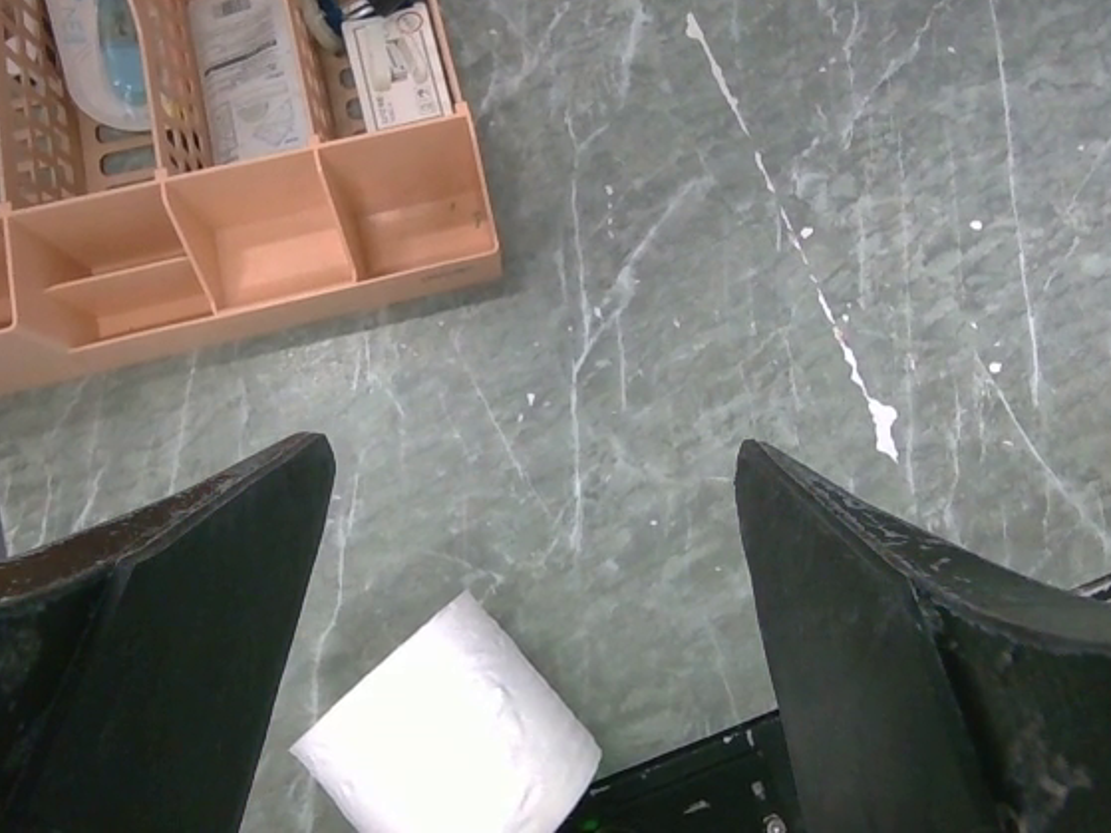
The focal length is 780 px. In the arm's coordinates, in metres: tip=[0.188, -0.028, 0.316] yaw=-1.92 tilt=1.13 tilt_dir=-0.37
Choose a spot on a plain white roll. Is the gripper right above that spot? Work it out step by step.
Plain white roll: at (452, 742)
Spot straight below the gripper: (548, 532)
Error right in the picture ≈ -0.041 m
Error up in the picture ≈ -0.093 m
Picture right, in the arm's axes = (cos(yaw), sin(yaw)) = (cos(-1.92), sin(-1.92)) = (-0.342, -0.940)
Picture up, in the arm's axes = (-sin(yaw), cos(yaw)) = (0.940, -0.342)
Move = error right × picture right + error up × picture up = -0.041 × (-0.342, -0.940) + (-0.093) × (0.940, -0.342) = (-0.073, 0.070) m
Goal = tip + move = (0.188, -0.028) + (-0.073, 0.070) = (0.115, 0.042) m
Length of the move = √((-0.073)² + 0.070²) = 0.101 m
Lined up (within 0.02 m)? 0.101 ≥ 0.02, so no
